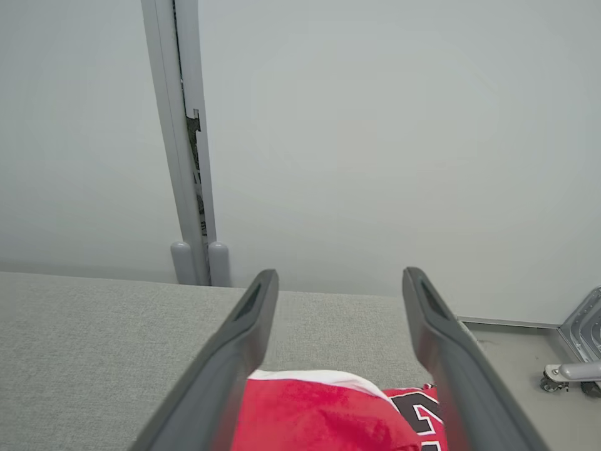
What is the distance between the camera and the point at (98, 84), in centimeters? Close to 48.5 cm.
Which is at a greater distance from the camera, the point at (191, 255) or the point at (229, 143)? The point at (191, 255), by depth.
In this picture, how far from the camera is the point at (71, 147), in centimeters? The depth is 54.6 cm.
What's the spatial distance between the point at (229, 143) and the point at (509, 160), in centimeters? Somewhere around 50.6 cm.
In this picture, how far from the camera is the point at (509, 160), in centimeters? About 52.6 cm.
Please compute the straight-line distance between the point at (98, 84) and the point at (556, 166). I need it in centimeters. That's roughly 78.5 cm.
